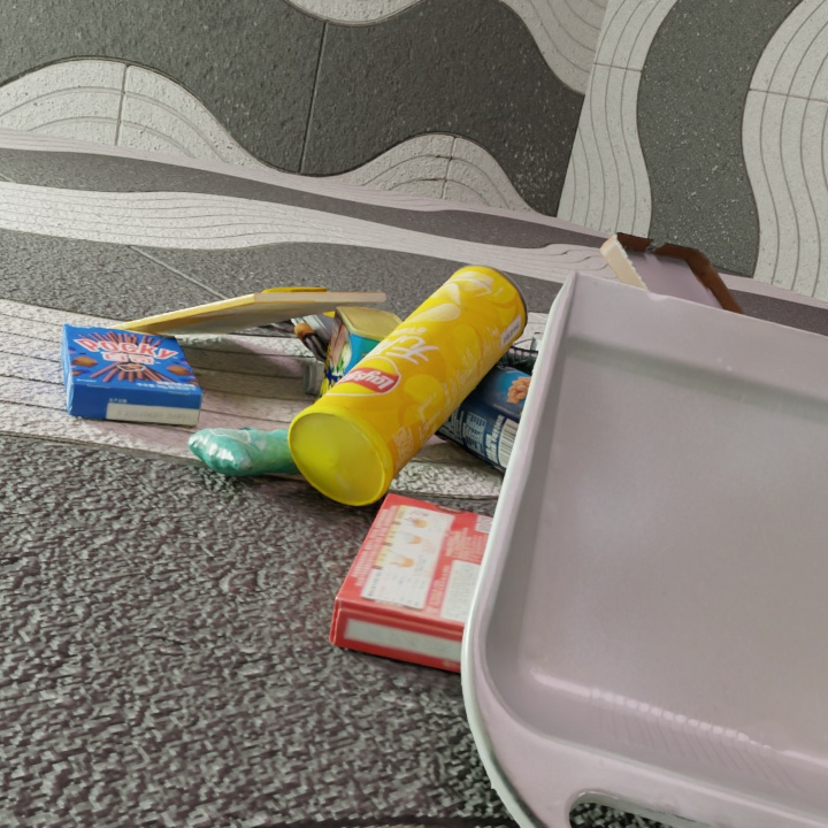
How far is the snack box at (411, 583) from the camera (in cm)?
55.8
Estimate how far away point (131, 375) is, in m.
0.760
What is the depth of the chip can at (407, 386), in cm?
71.4
